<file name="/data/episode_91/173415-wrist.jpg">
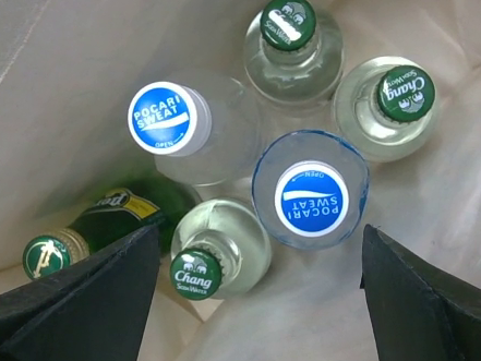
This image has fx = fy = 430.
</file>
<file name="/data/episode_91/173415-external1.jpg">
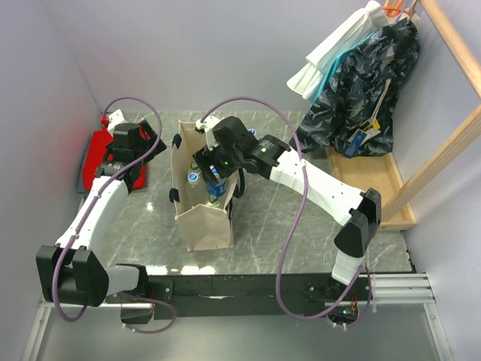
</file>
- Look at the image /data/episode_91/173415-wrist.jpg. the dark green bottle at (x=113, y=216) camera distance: 261 millimetres
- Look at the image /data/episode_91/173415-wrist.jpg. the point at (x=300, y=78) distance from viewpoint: 245 millimetres
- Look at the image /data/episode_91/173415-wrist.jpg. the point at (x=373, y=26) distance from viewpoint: 355 millimetres
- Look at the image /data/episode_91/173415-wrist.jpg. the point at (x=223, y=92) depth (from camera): 214 millimetres
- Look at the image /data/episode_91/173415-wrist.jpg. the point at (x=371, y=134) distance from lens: 236 millimetres
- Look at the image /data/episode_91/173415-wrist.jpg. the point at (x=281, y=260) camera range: 323 millimetres
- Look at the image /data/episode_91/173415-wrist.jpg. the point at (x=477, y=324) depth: 64 millimetres
